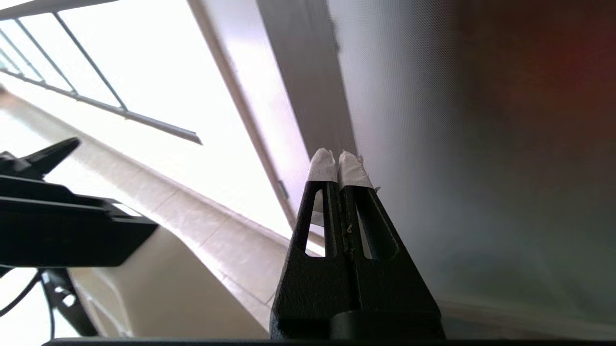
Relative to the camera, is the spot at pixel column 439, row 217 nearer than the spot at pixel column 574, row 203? Nope
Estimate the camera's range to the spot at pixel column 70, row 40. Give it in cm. 202.4 cm
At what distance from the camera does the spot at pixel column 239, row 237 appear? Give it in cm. 179.1 cm
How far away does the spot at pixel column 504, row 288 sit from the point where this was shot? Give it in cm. 52.1 cm
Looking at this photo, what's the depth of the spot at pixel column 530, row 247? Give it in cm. 43.7 cm
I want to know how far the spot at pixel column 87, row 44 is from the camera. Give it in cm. 186.6 cm
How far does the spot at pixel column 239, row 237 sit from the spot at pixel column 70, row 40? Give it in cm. 170.8 cm
